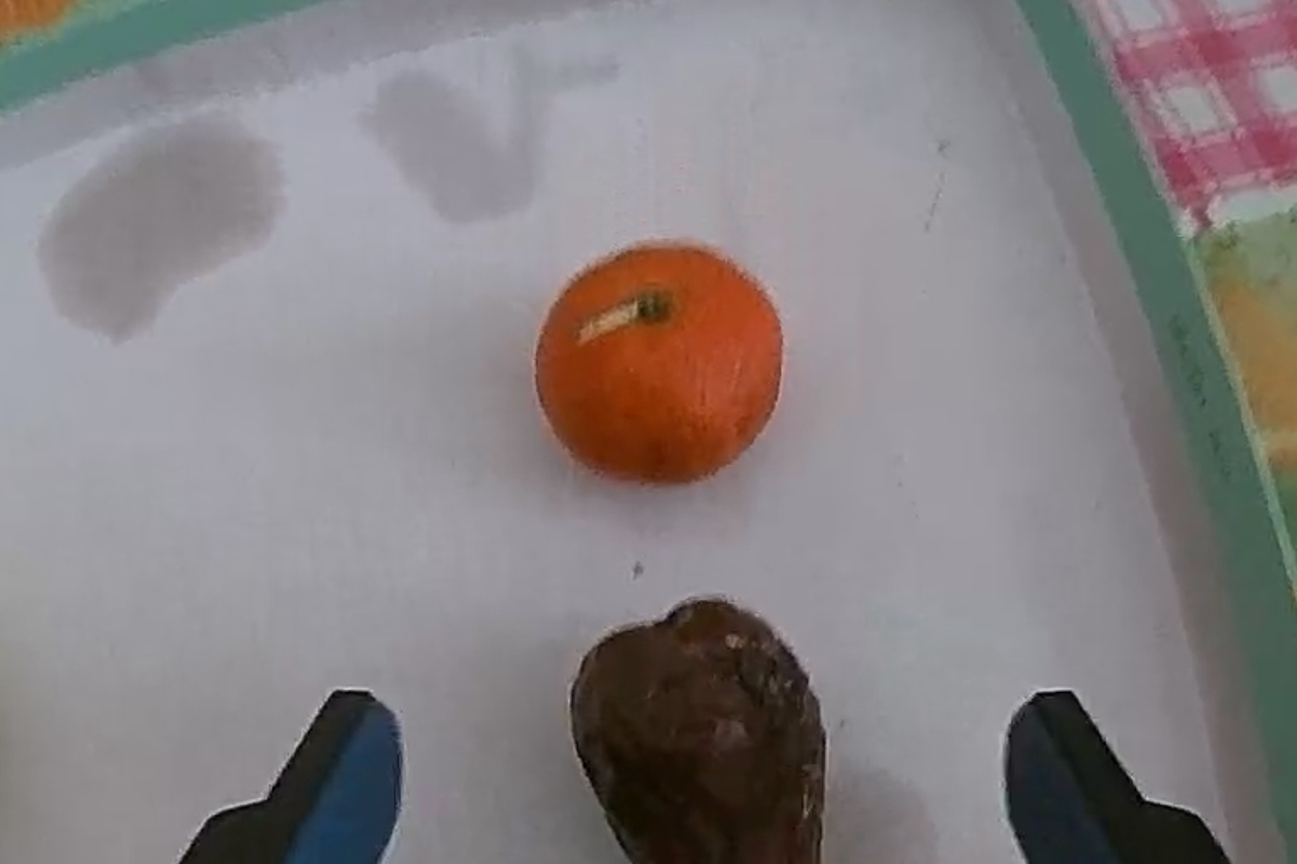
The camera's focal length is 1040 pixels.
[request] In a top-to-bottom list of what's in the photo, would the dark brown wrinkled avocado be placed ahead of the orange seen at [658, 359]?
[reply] no
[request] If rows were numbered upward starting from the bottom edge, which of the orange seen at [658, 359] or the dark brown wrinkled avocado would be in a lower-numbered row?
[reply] the dark brown wrinkled avocado
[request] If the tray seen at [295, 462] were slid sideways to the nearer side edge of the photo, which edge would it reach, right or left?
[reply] left
